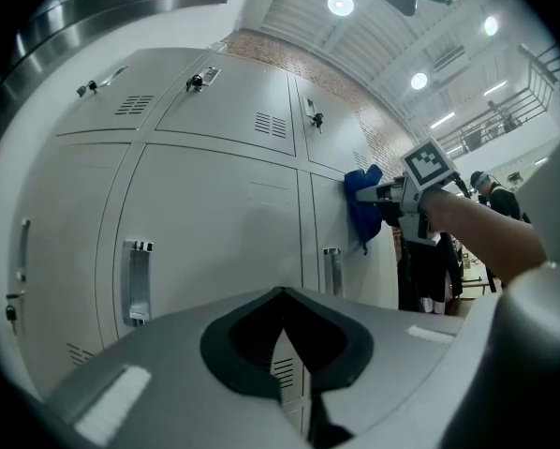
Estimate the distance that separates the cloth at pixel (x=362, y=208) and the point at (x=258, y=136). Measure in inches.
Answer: 10.0 inches
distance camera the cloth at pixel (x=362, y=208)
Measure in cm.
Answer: Maybe 26.8 centimetres.
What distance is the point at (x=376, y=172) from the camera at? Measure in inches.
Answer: Its depth is about 10.1 inches.
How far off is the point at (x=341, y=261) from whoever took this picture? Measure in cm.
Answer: 24.5 centimetres from the camera.
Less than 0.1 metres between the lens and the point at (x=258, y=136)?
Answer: no
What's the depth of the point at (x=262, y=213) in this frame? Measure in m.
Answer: Roughly 0.207 metres from the viewpoint.
